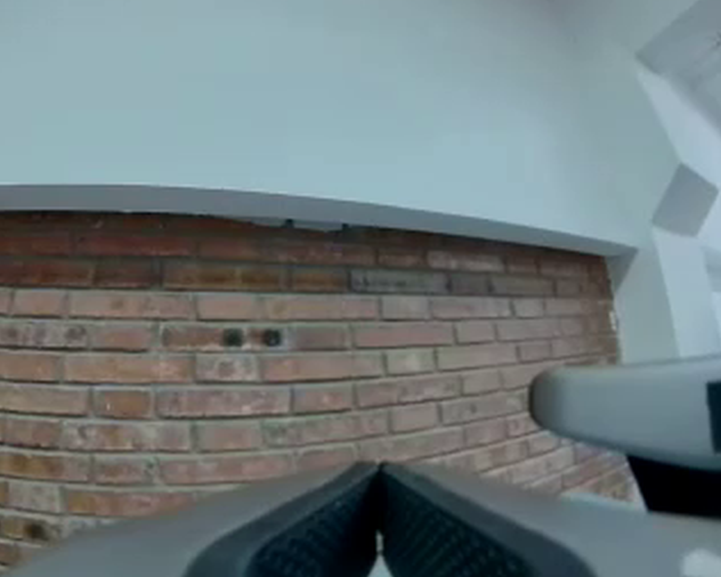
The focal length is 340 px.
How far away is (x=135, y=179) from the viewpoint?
0.47 meters

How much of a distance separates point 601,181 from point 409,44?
67.9 centimetres

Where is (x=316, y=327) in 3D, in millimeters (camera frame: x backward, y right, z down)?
(-639, -83, 73)

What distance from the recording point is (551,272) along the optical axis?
0.88 metres

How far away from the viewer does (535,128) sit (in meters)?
0.83

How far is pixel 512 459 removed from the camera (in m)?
0.69

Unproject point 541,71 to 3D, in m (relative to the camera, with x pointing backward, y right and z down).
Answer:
(-0.937, 0.589, -0.710)

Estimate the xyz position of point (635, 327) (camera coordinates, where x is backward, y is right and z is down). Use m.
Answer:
(-0.880, 0.837, 0.118)

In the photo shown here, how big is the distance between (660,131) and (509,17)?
0.66 m

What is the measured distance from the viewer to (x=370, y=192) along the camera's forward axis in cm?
60.0

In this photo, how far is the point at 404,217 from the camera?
2.145ft

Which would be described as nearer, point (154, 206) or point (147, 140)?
point (147, 140)

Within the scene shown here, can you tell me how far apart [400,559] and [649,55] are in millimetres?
1601

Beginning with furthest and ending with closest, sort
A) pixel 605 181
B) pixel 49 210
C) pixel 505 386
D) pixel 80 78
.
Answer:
1. pixel 605 181
2. pixel 505 386
3. pixel 49 210
4. pixel 80 78

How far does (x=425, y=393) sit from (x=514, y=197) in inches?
18.66

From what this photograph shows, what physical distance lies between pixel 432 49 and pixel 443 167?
383mm

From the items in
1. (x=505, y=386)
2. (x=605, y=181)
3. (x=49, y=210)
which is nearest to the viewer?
(x=49, y=210)

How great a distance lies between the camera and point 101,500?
0.44 m

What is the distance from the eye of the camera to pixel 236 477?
52.3 cm

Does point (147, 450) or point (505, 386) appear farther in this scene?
point (505, 386)

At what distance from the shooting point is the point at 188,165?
1.655ft

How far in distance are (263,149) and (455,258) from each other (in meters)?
0.48

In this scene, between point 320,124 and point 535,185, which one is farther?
point 535,185
